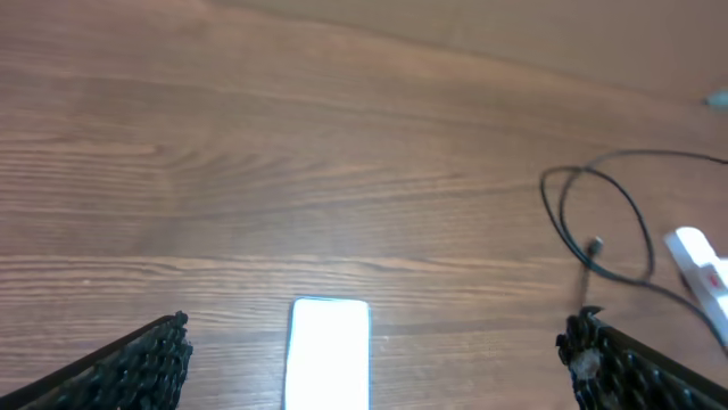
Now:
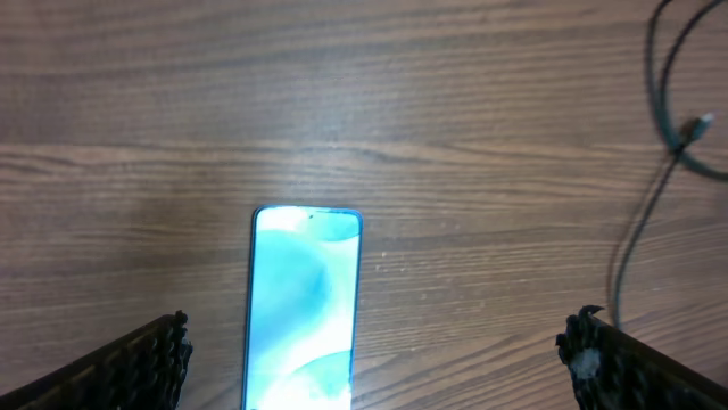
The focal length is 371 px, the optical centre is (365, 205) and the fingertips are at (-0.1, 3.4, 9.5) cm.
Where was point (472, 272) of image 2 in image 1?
[456, 354]
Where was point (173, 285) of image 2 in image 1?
[231, 357]
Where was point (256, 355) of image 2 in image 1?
out of view
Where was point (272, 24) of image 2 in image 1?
[305, 189]
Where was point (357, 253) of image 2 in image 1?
[368, 333]
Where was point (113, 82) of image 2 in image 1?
[208, 221]
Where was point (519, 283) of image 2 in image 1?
[495, 364]
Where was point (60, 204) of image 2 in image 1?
[164, 295]
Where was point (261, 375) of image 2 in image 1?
out of view
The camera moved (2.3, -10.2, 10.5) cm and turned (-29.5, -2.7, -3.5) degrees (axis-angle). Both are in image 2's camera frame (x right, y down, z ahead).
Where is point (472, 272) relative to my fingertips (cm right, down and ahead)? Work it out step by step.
Match in image 1: (456, 354)
Lens distortion: small
With the camera's turn undone = (456, 354) rotated by (29.5, 2.7, 3.5) degrees = (465, 161)
Disparity in y = 161 - 272 = -111 px
Pixels from centre = 161 - 205 = -44 px
Depth = (focal length * move down - pixels from centre * move ahead) / disparity = (371 * (-10.2) - (-44) * 10.5) / (-111) = (-3784.2 - (-462)) / (-111) = -3322.2 / (-111) = 29.9 cm
Right of the camera = (x - centre x) * depth / focal length = (472 - 365) * 29.9 / 371 = 8.6 cm
Down from the camera = (y - centre y) * depth / focal length = (272 - 205) * 29.9 / 371 = 5.4 cm
Offset = (right, down, depth) - fingertips = (8.6, 5.4, 29.9) - (-0.1, 3.4, 9.5) = (8.7, 2.0, 20.4) cm
Would the fingertips close on that exact spot? no
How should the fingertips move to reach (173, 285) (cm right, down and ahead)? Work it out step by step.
Match in image 1: (231, 357)
Lens distortion: small
With the camera's turn undone = (231, 357) rotated by (29.5, 2.7, 3.5) degrees = (256, 150)
Disparity in y = 150 - 285 = -135 px
Pixels from centre = 150 - 205 = -55 px
Depth = (focal length * move down - pixels from centre * move ahead) / disparity = (371 * (-10.2) - (-55) * 10.5) / (-135) = (-3784.2 - (-577.5)) / (-135) = -3206.7 / (-135) = 23.8 cm
Right of the camera = (x - centre x) * depth / focal length = (173 - 365) * 23.8 / 371 = -12.3 cm
Down from the camera = (y - centre y) * depth / focal length = (285 - 205) * 23.8 / 371 = 5.1 cm
Offset = (right, down, depth) - fingertips = (-12.3, 5.1, 23.8) - (-0.1, 3.4, 9.5) = (-12.2, 1.7, 14.3) cm
Would the fingertips close on that exact spot? no
